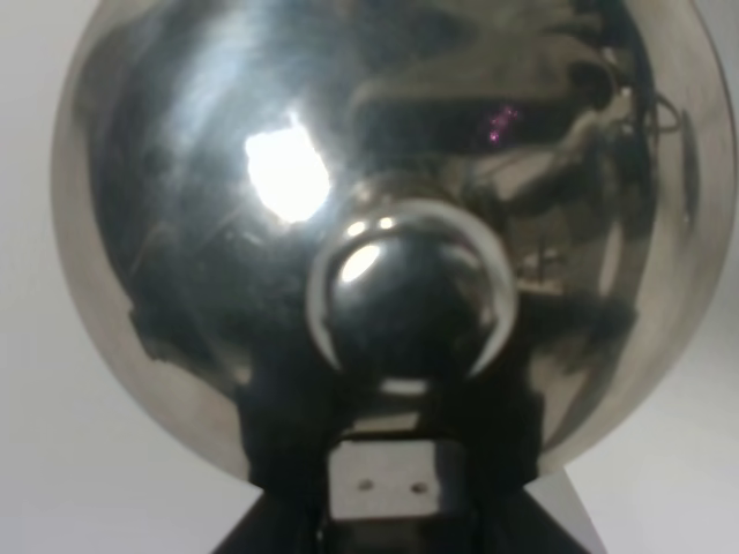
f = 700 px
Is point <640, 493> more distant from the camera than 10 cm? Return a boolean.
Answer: True
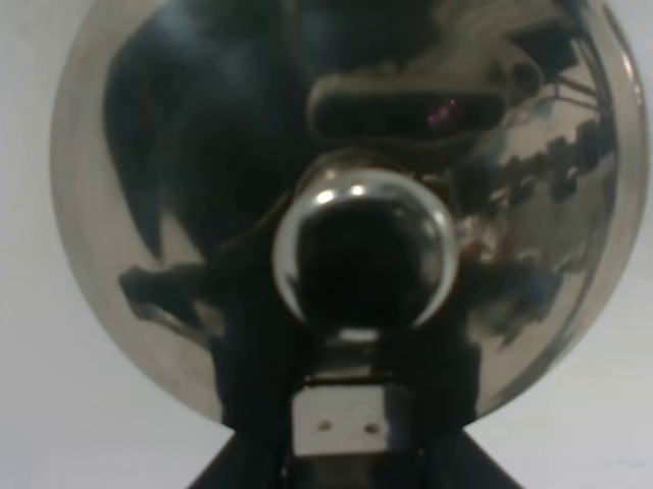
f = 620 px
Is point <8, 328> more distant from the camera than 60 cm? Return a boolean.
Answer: False
